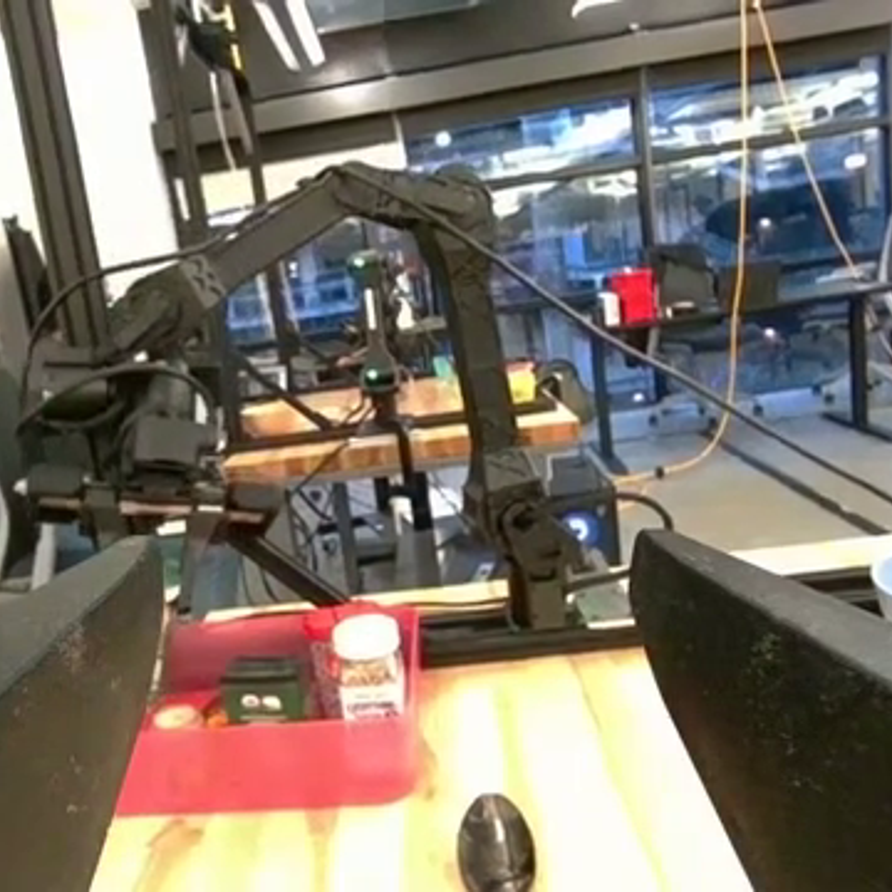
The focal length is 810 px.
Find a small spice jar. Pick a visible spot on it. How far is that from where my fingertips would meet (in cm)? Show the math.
Where the fingertips would meet: at (418, 579), depth: about 10.9 cm
Small spice jar: at (370, 660), depth: about 54.6 cm
Forward = object depth - fingertip depth = 54.6 - 10.9 = 43.7 cm
Right of the fingertips: about 1.0 cm
Down from the fingertips: about 12.9 cm
Total distance = sqrt(forward^2 + right^2 + down^2) = sqrt(43.7^2 + 1.0^2 + 12.9^2) = 45.6 cm
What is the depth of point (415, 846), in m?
0.495
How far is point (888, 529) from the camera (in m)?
2.986
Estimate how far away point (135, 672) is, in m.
0.093
